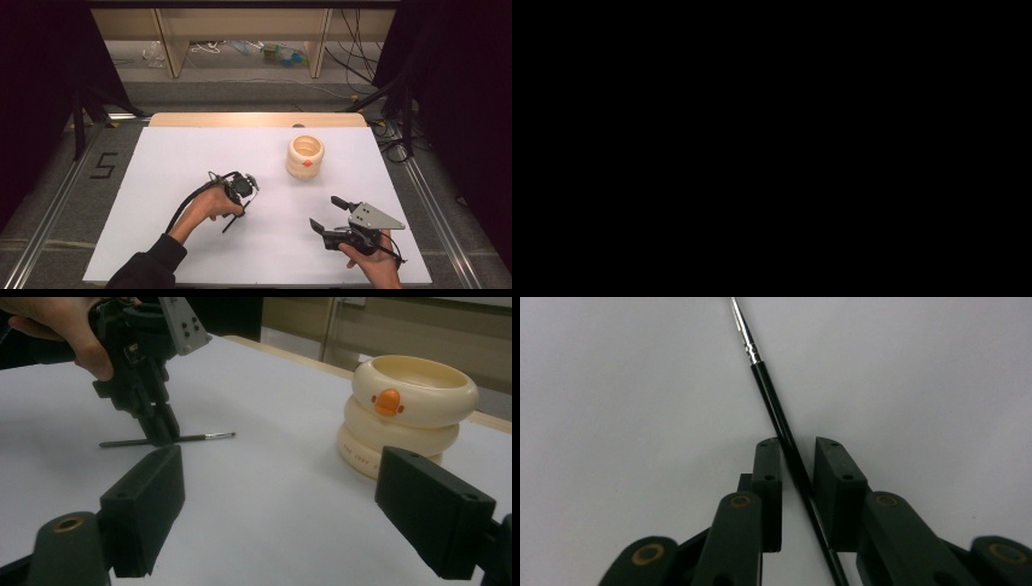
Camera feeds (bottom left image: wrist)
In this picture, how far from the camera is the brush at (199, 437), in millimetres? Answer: 305 mm
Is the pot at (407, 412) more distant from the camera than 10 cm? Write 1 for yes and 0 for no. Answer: 1
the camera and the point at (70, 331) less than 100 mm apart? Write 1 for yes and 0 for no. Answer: 0
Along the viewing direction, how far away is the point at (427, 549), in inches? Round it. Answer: 3 in
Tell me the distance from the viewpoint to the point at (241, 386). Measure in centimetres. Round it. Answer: 42 cm
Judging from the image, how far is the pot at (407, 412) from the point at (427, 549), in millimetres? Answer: 159 mm
